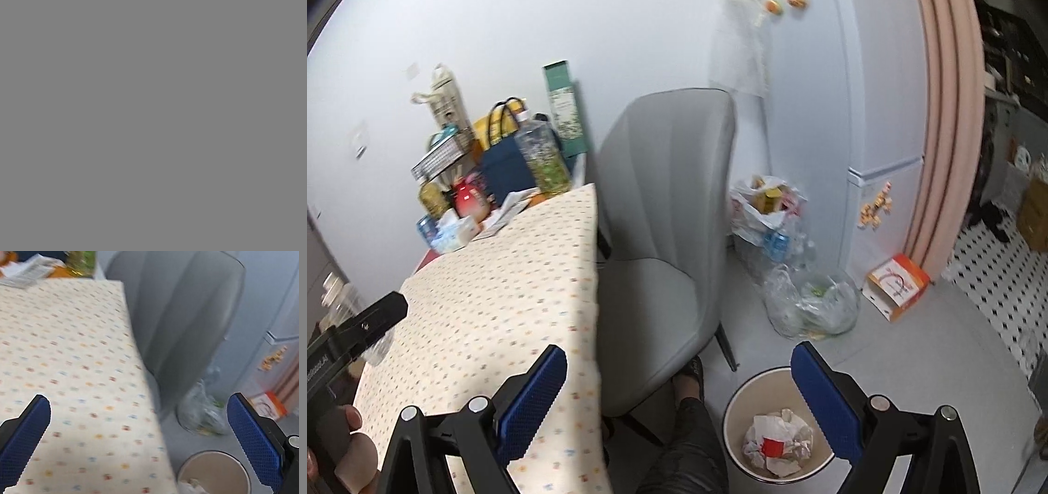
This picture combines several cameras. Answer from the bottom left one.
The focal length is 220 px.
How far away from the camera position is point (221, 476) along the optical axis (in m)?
0.689

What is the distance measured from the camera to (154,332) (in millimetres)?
758

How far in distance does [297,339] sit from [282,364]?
0.195 metres

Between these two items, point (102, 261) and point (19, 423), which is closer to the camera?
point (19, 423)

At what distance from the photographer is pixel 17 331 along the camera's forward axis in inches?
13.98

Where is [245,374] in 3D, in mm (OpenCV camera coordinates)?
(509, 25, 1110)

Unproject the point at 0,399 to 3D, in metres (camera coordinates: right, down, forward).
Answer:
(-0.204, 0.046, 0.259)

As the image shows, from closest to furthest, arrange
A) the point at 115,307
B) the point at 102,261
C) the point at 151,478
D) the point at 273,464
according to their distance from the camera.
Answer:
the point at 273,464 < the point at 151,478 < the point at 115,307 < the point at 102,261

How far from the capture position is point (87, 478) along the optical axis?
0.751 ft

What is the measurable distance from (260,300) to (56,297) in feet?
2.964

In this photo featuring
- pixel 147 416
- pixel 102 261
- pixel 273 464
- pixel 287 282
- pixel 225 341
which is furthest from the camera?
pixel 225 341

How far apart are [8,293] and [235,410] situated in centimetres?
53.3

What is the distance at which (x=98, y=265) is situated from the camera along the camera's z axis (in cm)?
65.4

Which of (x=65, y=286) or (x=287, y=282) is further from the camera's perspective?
(x=287, y=282)

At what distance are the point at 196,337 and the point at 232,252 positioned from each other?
679 mm

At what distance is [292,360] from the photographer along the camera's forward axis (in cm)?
119.0

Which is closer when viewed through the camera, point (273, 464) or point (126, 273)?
point (273, 464)

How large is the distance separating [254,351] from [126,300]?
0.690 m

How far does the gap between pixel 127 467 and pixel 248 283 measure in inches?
41.20

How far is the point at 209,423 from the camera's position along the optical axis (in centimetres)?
110.1

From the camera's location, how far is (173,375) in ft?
2.227

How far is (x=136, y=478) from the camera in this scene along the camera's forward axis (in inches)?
9.66

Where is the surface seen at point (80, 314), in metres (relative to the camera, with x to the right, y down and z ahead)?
(-0.145, -0.120, 0.441)
